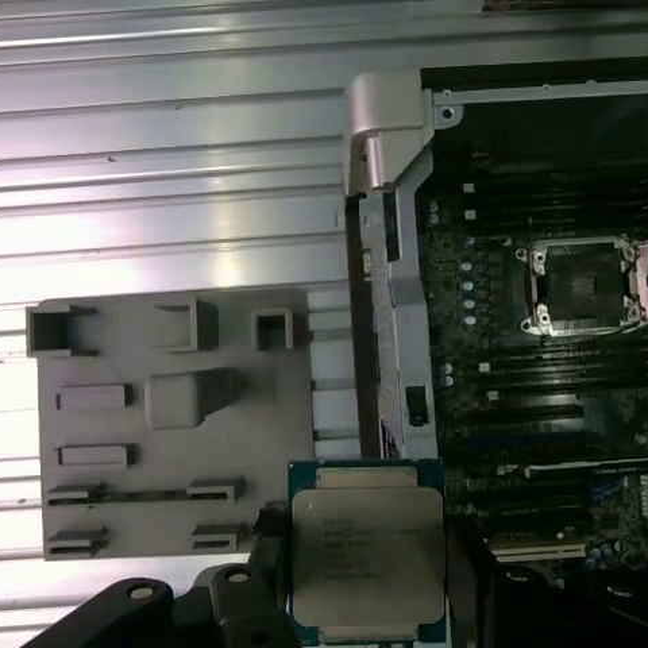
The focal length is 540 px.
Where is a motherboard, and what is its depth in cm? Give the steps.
Pixel: (597, 296)
Edge pixels: (592, 169), (592, 569)
Size in pixels = 569 − 169 = 400 px
Physical size ≈ 30.6 cm
Depth = focal length × physical size / size in pixels = 540 × 30.6 / 400 = 41.3 cm
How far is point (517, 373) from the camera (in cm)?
41.0
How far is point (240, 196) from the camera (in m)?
0.43
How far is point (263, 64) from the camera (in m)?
0.44
